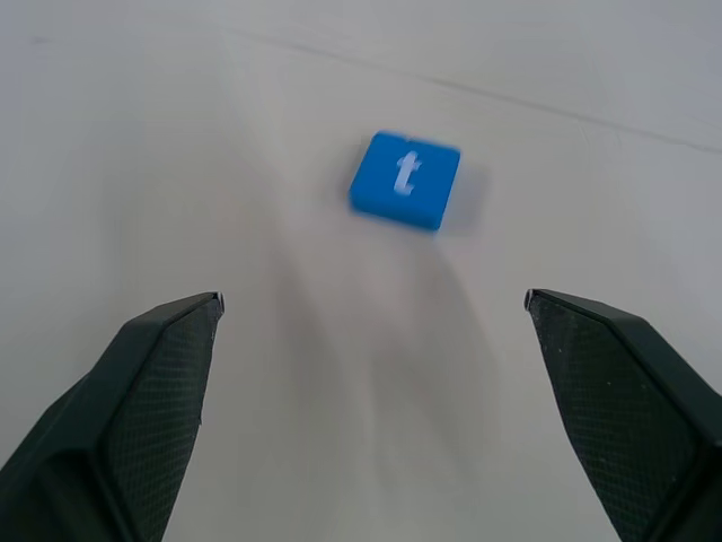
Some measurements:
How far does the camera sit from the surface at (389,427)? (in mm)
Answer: About 136 millimeters.
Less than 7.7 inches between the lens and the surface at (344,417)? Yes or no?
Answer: Yes.
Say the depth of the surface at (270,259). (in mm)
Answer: About 172 millimeters.
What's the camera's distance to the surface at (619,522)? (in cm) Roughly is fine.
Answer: About 7 centimeters.
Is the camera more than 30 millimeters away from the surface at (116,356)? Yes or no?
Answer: Yes.
